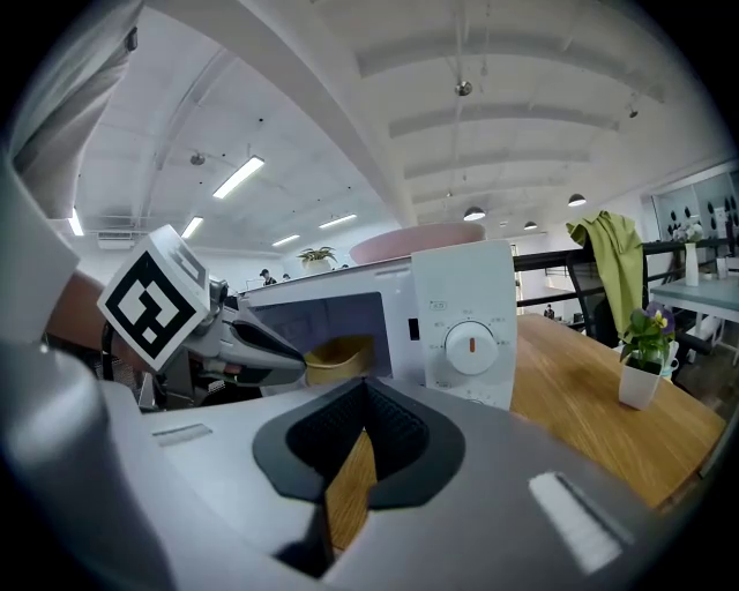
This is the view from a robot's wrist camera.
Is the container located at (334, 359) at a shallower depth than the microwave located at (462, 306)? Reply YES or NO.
NO.
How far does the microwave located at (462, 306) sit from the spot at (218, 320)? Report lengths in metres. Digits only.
0.211
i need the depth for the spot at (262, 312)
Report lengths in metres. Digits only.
0.336
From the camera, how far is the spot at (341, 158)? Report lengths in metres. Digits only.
2.877
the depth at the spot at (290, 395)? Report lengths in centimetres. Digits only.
7.5
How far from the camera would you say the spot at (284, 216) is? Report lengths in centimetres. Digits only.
459.8
